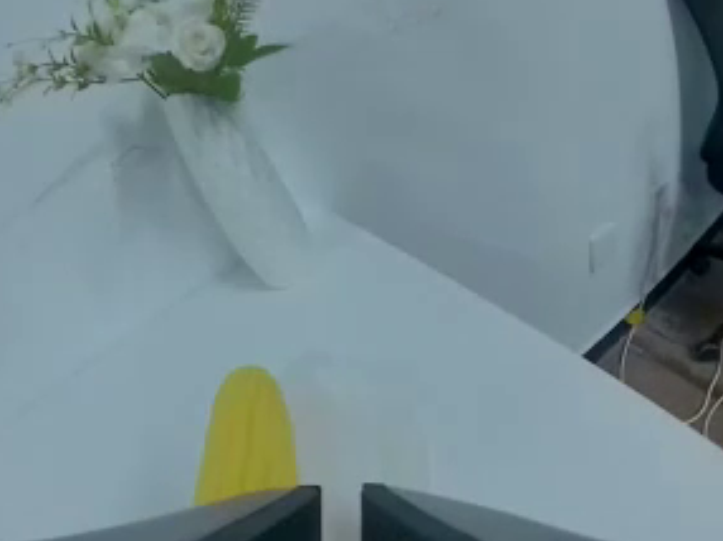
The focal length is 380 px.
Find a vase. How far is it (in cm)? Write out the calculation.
Position in the image: (236, 203)
Edges: (188, 100), (295, 281)
Span in the image = √((295 − 188)² + (281 − 100)²) = 210 px
Physical span ≈ 20.1 cm
Distance from the camera = focal length × physical span ÷ span in the image = 380 × 20.1 ÷ 210 = 36.4 cm
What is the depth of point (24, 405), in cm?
46.9
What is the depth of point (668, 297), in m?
1.03
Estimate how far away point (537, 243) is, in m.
0.71
